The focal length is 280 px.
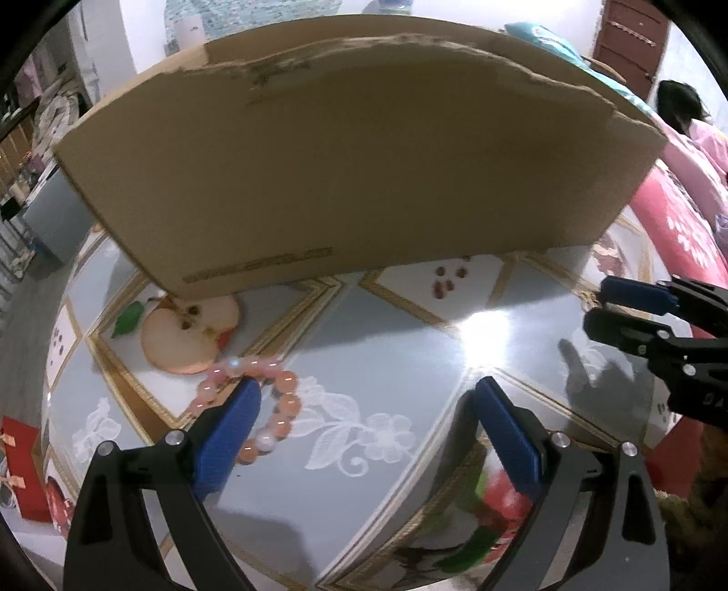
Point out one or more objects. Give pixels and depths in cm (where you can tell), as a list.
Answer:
- bracelet (273, 409)
- tablecloth (391, 364): 12.5 cm
- box (355, 182): 9.1 cm

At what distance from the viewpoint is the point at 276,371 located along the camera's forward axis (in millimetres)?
118

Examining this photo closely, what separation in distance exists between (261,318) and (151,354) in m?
0.07

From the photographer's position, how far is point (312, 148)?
74 millimetres

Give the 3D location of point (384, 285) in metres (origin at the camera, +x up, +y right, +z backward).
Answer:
(0.011, 0.010, -0.144)

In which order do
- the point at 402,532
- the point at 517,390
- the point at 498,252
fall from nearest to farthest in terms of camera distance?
1. the point at 402,532
2. the point at 517,390
3. the point at 498,252

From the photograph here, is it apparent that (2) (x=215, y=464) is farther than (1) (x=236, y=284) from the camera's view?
No

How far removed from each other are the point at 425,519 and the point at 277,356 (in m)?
0.10

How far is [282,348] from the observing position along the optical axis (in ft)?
0.42

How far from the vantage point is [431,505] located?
9.4 centimetres

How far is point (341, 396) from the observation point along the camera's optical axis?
0.12 meters

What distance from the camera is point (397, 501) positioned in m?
0.10

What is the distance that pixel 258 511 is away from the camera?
9.1 centimetres

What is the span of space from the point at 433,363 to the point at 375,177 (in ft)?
0.28

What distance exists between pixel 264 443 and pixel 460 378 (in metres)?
0.09

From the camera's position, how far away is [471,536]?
0.09m

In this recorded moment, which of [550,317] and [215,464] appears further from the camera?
[550,317]

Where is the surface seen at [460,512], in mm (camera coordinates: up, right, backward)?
(-89, 42, -92)
